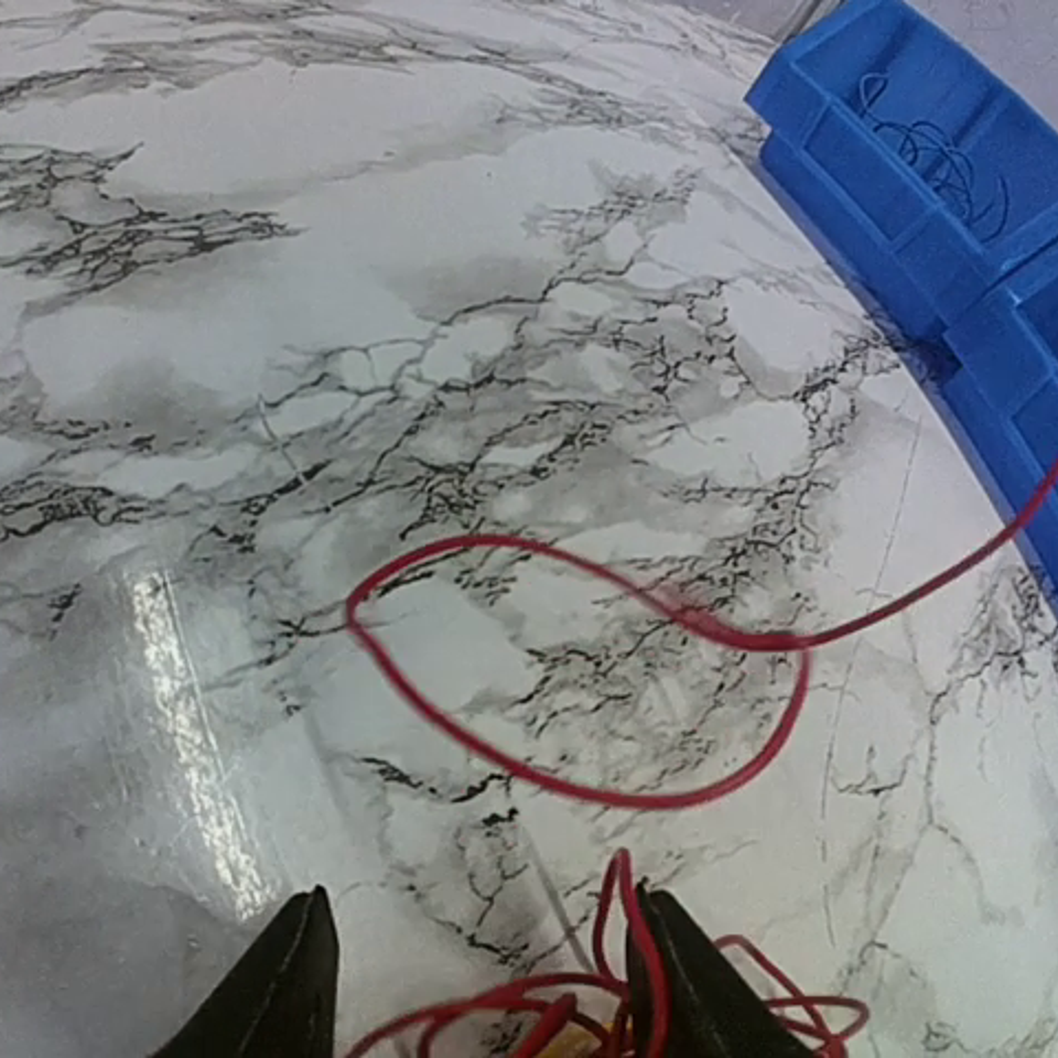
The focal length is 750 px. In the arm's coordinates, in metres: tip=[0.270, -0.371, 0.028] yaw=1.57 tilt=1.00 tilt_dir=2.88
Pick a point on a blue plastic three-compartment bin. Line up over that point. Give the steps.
Blue plastic three-compartment bin: pixel (997, 258)
Spot straight below the gripper: (430, 932)
Offset right in the picture ~ 0.204 m
Offset up in the picture ~ 0.208 m
Picture right, in the arm's axes = (cos(yaw), sin(yaw)) = (cos(1.57), sin(1.57)) = (0.001, 1.000)
Picture up, in the arm's axes = (-sin(yaw), cos(yaw)) = (-1.000, 0.001)
Move = offset right * picture right + offset up * picture up = 0.204 * (0.001, 1.000) + 0.208 * (-1.000, 0.001) = (-0.208, 0.204) m
Target = tip + move = (0.270, -0.371) + (-0.208, 0.204) = (0.062, -0.167) m
Distance to move = sqrt((-0.208)**2 + 0.204**2) = 0.291 m
Lined up before the move (within 0.02 m)? 0.291 >= 0.02, so no
